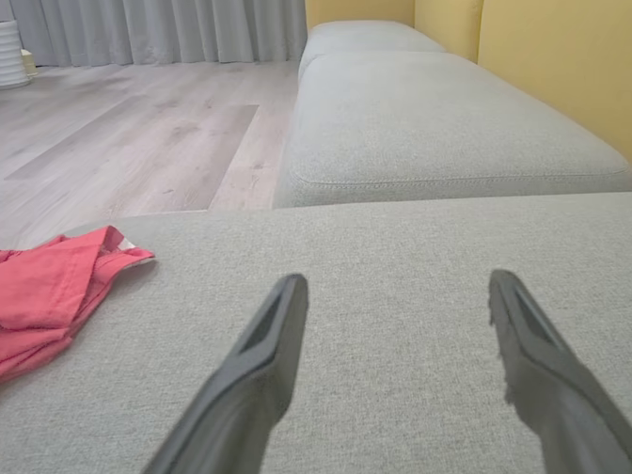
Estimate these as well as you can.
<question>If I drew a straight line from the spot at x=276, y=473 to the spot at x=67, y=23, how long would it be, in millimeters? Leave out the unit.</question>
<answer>4186</answer>
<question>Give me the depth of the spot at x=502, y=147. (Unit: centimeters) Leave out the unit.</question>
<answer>66.8</answer>
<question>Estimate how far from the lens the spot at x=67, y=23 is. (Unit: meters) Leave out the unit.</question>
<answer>3.630</answer>
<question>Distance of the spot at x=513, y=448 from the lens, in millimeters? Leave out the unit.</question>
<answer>212</answer>
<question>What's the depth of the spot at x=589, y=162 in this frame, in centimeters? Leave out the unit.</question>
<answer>63.8</answer>
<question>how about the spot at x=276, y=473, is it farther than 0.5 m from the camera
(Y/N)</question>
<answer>N</answer>
